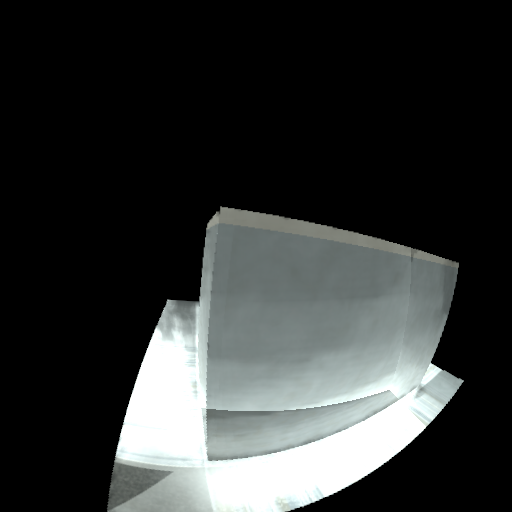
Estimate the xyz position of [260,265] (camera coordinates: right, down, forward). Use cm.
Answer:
(2.9, 6.2, 128.9)

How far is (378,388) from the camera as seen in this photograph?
2.003 metres

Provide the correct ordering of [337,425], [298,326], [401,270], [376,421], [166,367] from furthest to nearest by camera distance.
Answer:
[166,367], [376,421], [337,425], [401,270], [298,326]

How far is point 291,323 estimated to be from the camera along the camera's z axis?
1.410 metres

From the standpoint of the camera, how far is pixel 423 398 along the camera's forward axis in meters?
2.230

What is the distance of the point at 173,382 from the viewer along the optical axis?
2.790m

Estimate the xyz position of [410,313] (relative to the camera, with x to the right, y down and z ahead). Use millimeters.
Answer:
(1991, 741, 1930)

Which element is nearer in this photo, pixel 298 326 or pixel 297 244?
pixel 297 244

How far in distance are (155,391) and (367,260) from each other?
355.0cm

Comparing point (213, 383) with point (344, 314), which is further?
point (344, 314)

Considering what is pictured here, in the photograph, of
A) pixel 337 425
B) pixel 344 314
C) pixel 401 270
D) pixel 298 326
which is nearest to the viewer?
pixel 298 326

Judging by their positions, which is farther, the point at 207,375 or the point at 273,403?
the point at 273,403

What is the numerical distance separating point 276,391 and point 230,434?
74.9 centimetres

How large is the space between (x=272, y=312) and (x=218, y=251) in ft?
1.871

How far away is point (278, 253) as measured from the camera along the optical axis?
1314mm

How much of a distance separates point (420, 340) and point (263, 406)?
104.99 inches

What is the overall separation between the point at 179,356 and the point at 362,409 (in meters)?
3.597

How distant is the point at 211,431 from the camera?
4.447 ft

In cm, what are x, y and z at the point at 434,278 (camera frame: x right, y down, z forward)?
(262.9, 33.1, 206.3)

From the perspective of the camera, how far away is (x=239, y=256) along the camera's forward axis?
48.98 inches

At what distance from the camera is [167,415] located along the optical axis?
201.4cm

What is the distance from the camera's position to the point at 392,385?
7.034 feet

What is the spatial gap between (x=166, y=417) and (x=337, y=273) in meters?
2.962
